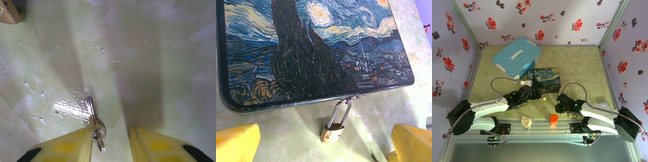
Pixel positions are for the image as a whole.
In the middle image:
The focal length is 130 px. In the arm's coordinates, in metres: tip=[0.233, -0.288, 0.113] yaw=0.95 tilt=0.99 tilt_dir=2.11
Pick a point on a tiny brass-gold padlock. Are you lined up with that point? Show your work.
Tiny brass-gold padlock: pixel (332, 132)
Spot straight below the gripper: (286, 125)
Error right in the picture ≈ 0.057 m
Error up in the picture ≈ -0.007 m
Picture right, in the arm's axes = (cos(yaw), sin(yaw)) = (cos(0.95), sin(0.95)) = (0.582, 0.813)
Picture up, in the arm's axes = (-sin(yaw), cos(yaw)) = (-0.813, 0.582)
Move = error right × picture right + error up × picture up = 0.057 × (0.582, 0.813) + (-0.007) × (-0.813, 0.582) = (0.039, 0.042) m
New position = tip + move = (0.233, -0.288) + (0.039, 0.042) = (0.272, -0.246) m
Distance to move = √(0.039² + 0.042²) = 0.057 m
Lined up (within 0.02 m)? 0.057 ≥ 0.02, so no
